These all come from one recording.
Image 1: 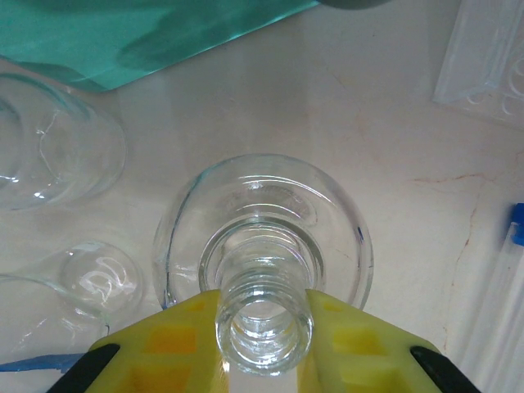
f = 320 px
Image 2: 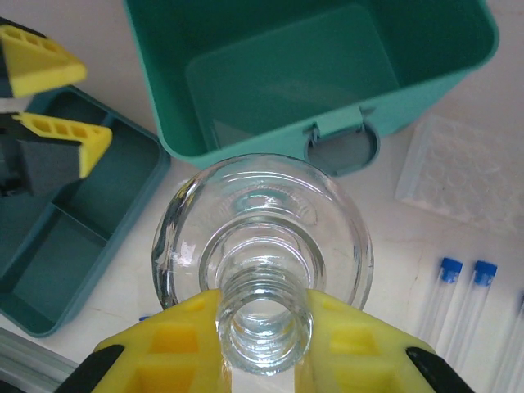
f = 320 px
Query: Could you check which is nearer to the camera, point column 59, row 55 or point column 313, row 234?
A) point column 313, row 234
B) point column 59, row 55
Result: A) point column 313, row 234
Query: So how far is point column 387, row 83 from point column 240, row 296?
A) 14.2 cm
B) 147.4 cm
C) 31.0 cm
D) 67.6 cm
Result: C) 31.0 cm
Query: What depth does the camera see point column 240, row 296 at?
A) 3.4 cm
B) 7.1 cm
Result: B) 7.1 cm
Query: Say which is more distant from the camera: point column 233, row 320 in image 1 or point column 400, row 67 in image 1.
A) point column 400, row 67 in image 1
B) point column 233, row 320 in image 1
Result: A) point column 400, row 67 in image 1
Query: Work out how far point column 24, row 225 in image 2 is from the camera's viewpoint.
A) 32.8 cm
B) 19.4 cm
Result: A) 32.8 cm
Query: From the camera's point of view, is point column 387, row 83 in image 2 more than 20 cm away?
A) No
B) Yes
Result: B) Yes
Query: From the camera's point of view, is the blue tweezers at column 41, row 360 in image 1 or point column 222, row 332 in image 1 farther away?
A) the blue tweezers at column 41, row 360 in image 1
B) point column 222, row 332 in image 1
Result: A) the blue tweezers at column 41, row 360 in image 1
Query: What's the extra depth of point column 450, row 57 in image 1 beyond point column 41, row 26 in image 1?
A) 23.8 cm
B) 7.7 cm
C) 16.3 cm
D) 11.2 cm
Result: B) 7.7 cm
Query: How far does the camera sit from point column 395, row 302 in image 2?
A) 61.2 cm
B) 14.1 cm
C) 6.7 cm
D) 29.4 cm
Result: D) 29.4 cm
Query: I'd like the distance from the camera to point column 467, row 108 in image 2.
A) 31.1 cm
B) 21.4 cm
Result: A) 31.1 cm
